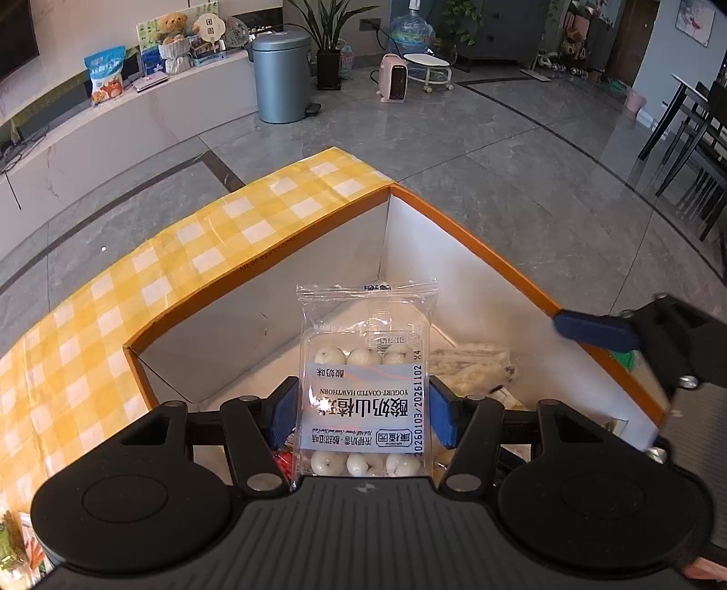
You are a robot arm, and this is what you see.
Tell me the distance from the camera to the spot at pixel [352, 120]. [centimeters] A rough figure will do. Around 132 cm.
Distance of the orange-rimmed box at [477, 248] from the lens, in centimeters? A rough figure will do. Maybe 22 cm.
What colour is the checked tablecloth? It's yellow and white.
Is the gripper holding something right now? Yes, there's a clear snack packet between its fingers.
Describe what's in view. A black gripper holds a clear packet of white round snacks over an open box on a checked tablecloth, with a grey tiled room behind it.
